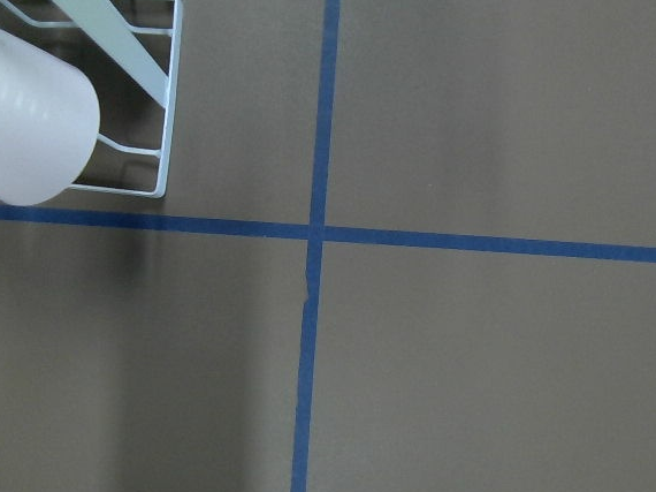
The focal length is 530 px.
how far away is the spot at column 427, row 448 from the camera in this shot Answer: 34.4 centimeters.
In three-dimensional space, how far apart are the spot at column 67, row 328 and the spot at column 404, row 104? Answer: 26.4 centimeters.
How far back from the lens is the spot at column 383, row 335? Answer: 34.6 centimeters.
